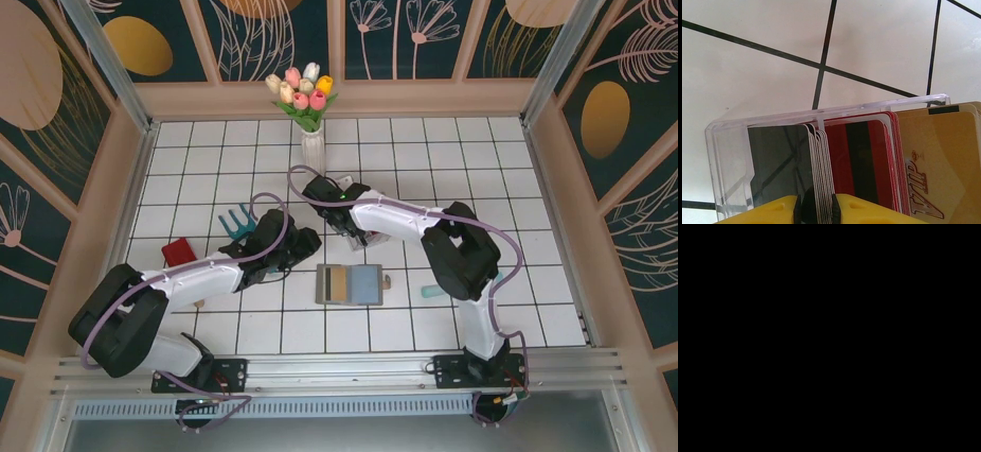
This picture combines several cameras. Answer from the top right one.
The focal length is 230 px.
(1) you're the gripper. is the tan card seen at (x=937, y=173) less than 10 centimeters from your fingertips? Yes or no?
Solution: Yes.
